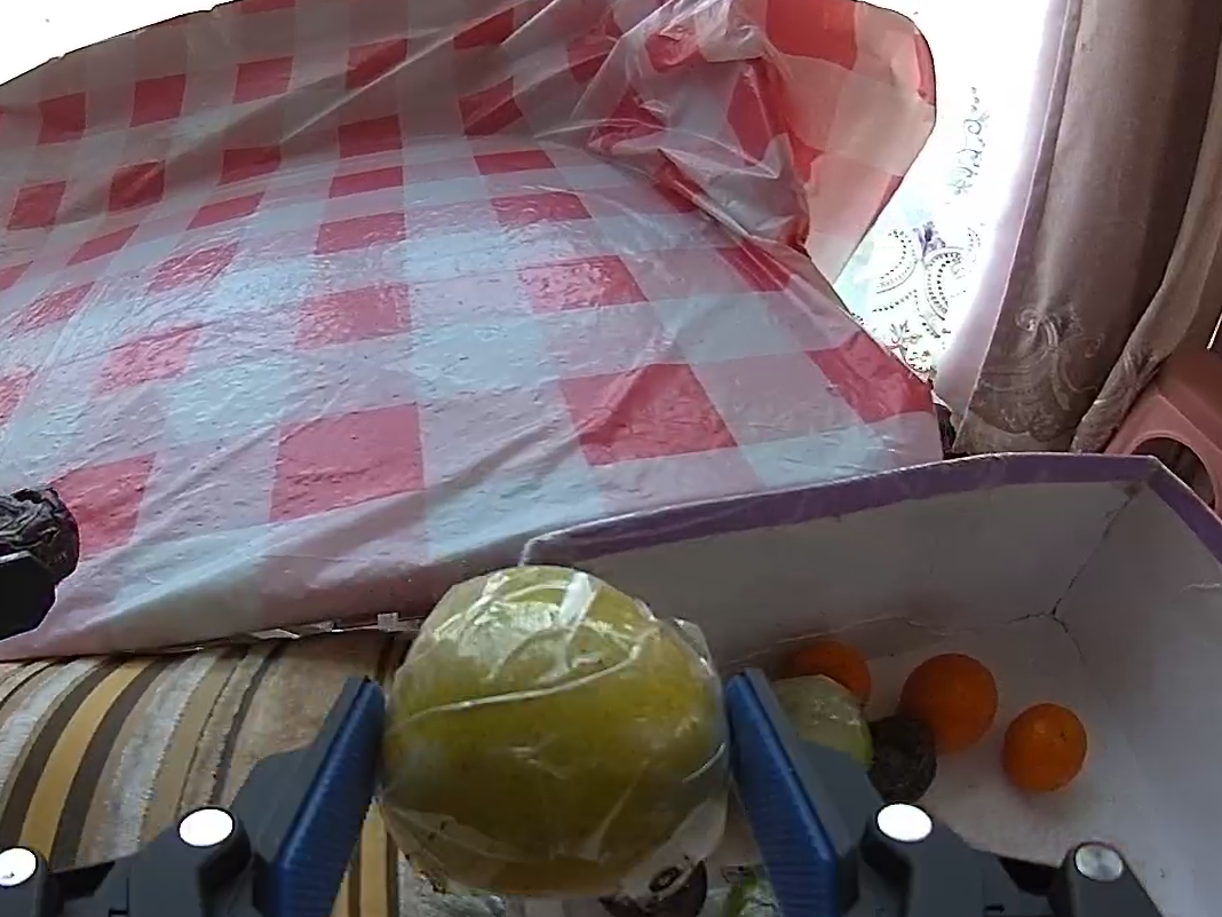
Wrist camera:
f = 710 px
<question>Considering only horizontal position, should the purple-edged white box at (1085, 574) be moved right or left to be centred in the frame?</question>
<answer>Left.</answer>
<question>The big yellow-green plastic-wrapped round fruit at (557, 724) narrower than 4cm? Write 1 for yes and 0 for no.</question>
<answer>0</answer>
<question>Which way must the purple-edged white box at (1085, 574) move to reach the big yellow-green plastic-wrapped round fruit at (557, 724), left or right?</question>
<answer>Left.</answer>
